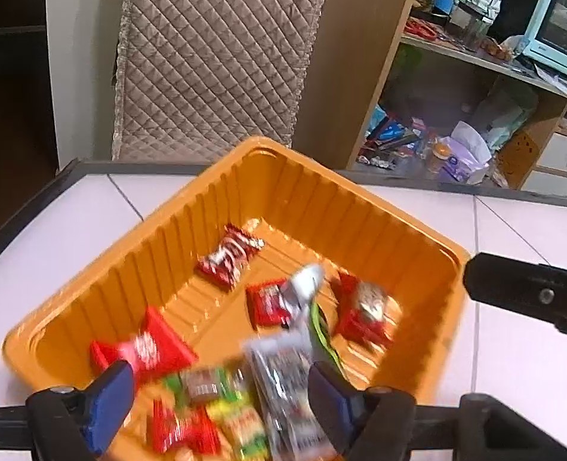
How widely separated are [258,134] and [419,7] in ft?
1.727

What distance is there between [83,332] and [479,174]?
1.139 metres

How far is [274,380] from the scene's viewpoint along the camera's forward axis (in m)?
0.255

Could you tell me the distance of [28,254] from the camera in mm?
316

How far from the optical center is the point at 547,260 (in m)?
0.488

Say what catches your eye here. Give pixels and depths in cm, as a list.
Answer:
- red triangular pack [145,347]: 25.4 cm
- red-and-white bar [230,258]: 34.1 cm
- blurred silver pack [286,403]: 24.9 cm
- orange ribbed tray [353,188]: 36.0 cm
- quilted chair [216,45]: 90.8 cm

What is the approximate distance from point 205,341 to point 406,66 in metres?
1.209

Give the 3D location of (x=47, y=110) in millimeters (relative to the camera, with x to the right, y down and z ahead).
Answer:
(-982, -531, 1651)

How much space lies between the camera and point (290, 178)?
37.4cm

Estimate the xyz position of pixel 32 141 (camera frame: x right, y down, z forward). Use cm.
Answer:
(-94.8, -36.0, 149.0)

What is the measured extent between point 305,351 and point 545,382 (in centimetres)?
25.8

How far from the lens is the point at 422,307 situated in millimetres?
338

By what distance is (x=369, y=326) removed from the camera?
31.9 centimetres

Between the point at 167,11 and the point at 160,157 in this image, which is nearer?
the point at 167,11

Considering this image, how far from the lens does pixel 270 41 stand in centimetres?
92.4

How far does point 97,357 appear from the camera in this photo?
243 millimetres

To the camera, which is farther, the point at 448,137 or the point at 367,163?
the point at 448,137

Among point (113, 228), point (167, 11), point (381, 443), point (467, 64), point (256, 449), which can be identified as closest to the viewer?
point (381, 443)
